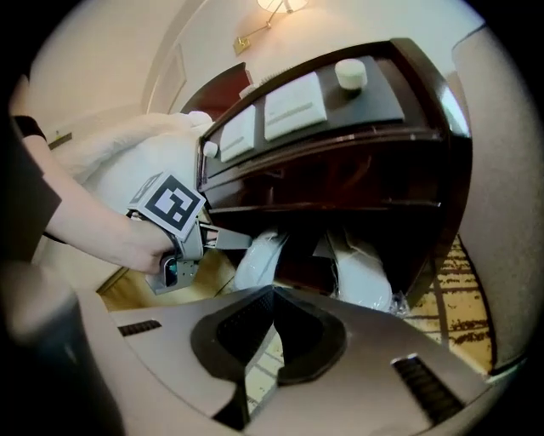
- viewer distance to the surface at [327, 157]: 126 millimetres
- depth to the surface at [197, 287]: 359 millimetres
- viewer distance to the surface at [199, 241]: 161 millimetres
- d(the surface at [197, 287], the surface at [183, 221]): 335 millimetres
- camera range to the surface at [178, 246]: 141 millimetres
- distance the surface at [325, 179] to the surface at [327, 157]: 24 millimetres
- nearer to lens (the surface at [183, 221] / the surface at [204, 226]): the surface at [183, 221]
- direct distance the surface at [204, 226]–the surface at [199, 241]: 24 millimetres
